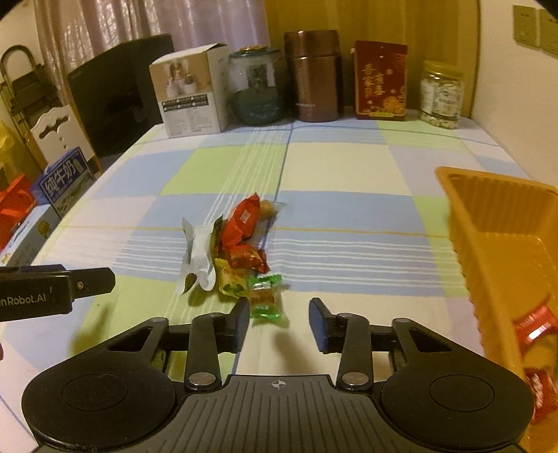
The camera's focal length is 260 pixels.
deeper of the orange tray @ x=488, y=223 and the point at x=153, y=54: point at x=153, y=54
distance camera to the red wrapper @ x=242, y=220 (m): 0.260
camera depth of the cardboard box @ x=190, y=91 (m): 0.434
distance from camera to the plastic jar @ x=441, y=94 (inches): 15.3
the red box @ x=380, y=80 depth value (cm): 40.8
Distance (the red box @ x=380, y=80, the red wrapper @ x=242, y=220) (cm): 40.2
